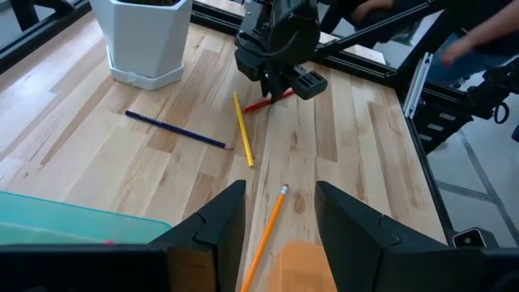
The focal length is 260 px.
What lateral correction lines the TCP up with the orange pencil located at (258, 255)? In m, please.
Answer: 0.014 metres to the left
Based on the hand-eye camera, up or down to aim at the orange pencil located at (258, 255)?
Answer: down
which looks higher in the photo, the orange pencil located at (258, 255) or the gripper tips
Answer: the gripper tips
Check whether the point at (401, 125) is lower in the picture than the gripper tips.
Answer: no
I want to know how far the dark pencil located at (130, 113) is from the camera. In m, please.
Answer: 0.404 metres
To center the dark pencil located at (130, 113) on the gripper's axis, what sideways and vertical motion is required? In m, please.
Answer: 0.212 metres to the left, then 0.033 metres down
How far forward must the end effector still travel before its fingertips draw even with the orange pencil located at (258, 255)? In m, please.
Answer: 0.159 metres
